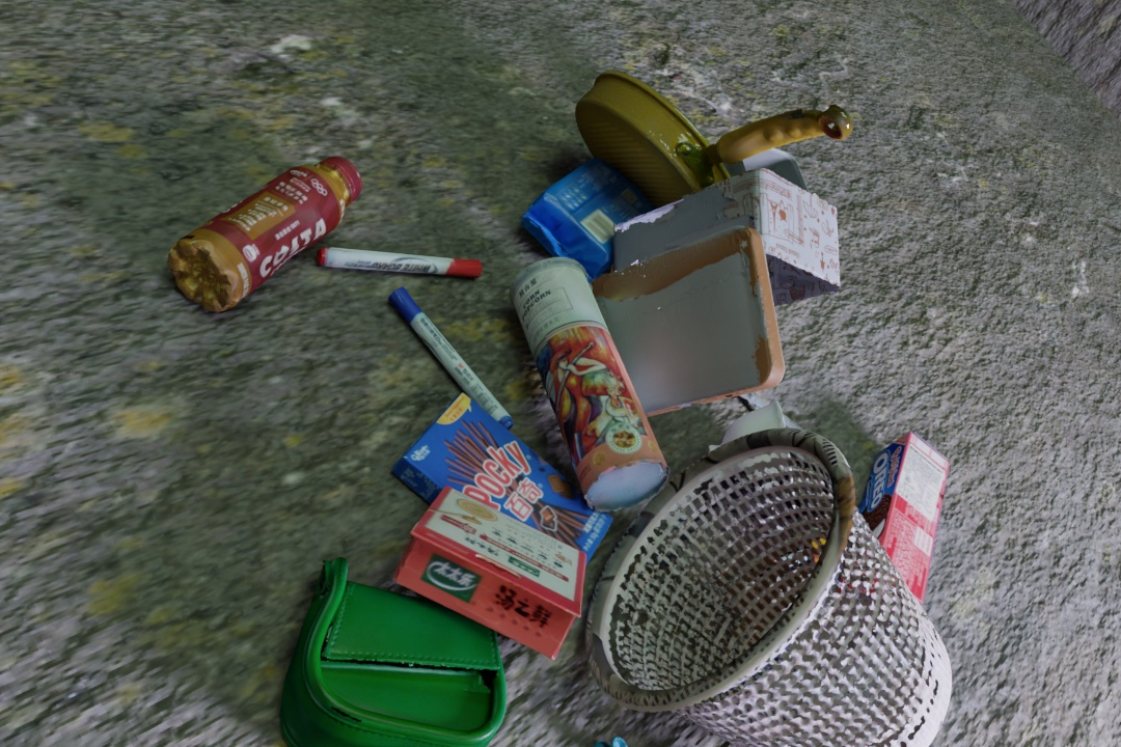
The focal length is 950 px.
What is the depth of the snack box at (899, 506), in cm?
92.1
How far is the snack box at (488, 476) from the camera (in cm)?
71.5
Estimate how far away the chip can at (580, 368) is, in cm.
77.6
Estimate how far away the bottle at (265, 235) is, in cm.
72.4
